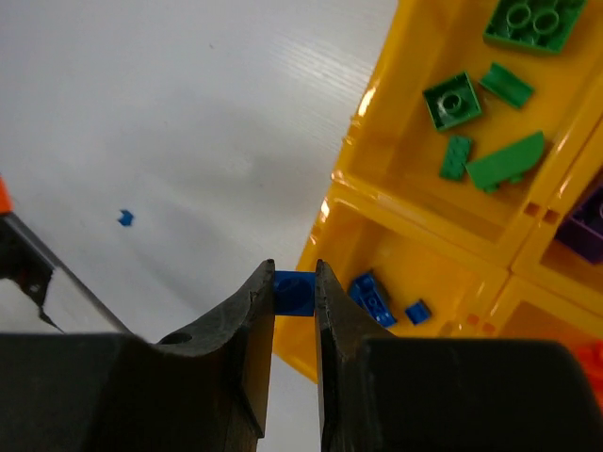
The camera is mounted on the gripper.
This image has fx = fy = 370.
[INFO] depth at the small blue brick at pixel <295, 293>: 0.107 meters.
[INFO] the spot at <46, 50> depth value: 0.522 meters.
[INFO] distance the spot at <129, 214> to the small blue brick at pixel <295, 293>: 0.428 meters.
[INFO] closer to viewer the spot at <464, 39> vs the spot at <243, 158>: The spot at <464, 39>.
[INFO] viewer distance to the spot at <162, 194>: 0.438 meters.
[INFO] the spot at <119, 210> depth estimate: 0.482 meters.
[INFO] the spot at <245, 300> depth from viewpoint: 0.100 meters.
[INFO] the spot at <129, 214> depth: 0.470 meters.
